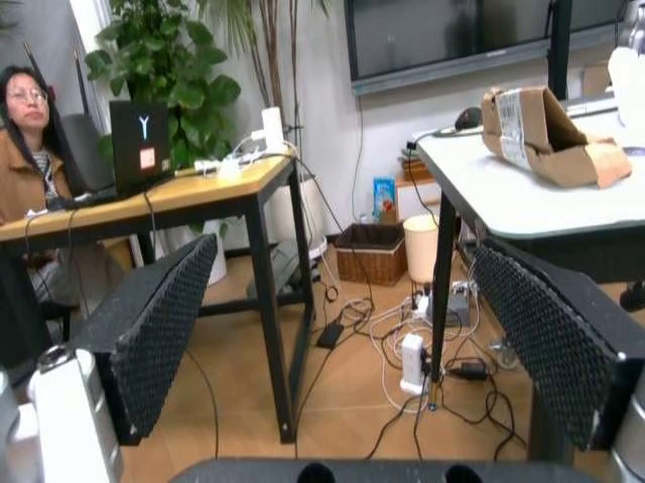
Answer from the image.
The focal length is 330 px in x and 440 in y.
the depth at the point at [536, 361] (m)?

Maybe 0.09 meters.

What's the depth to the point at [486, 135] (m)?

Approximately 0.53 meters.

Depth to the point at [158, 149], please. I need it in m.

Around 1.35 meters.

Length of the straight line joining the point at [510, 183] and the point at [486, 135] (m)?

roughly 0.17 meters

What's the camera's distance to the point at [510, 183] (m)?

About 0.38 meters from the camera.

